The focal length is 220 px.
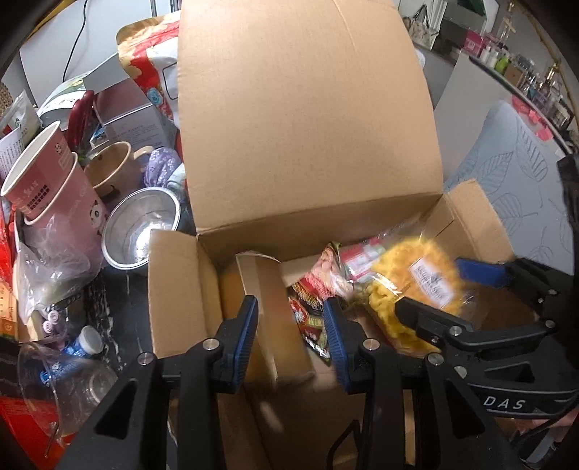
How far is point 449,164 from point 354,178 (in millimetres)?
1423

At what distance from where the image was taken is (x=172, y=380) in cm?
6.2

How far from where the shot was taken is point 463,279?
14.3cm

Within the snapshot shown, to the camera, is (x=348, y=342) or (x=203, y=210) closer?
(x=348, y=342)

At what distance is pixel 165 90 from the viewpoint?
0.410ft

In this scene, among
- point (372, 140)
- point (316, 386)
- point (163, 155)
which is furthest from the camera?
point (163, 155)

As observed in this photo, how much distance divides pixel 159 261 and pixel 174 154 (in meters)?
0.201

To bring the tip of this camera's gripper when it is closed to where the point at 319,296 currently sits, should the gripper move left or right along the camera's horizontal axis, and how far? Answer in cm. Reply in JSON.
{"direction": "right", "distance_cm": 2.4}

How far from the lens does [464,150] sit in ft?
3.085

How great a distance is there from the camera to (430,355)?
0.063 m

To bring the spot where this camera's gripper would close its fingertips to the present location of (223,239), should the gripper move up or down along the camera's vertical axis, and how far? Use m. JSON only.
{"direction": "up", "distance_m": 0.039}

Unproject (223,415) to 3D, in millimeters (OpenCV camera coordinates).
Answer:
(-35, 93, 91)

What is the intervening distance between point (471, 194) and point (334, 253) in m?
0.148

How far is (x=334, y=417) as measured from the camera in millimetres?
160

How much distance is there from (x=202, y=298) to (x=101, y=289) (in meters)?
0.194

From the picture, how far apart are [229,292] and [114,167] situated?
0.774 ft

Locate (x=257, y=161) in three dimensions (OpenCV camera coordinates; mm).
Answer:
(-20, -55, 138)

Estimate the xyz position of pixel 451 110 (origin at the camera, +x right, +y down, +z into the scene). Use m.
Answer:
(1.014, -0.839, 0.913)

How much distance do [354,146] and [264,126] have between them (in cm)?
6.7

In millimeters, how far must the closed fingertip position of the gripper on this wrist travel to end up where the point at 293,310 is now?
51

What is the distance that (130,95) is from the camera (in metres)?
0.181

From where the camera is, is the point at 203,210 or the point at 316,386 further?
the point at 316,386

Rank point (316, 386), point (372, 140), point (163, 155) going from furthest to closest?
point (163, 155) → point (316, 386) → point (372, 140)

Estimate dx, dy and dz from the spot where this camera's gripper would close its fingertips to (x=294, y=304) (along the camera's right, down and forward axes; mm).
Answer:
(5, 15, 47)

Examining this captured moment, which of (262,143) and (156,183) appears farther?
(156,183)

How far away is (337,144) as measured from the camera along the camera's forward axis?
14.6cm

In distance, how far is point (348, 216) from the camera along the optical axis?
179mm
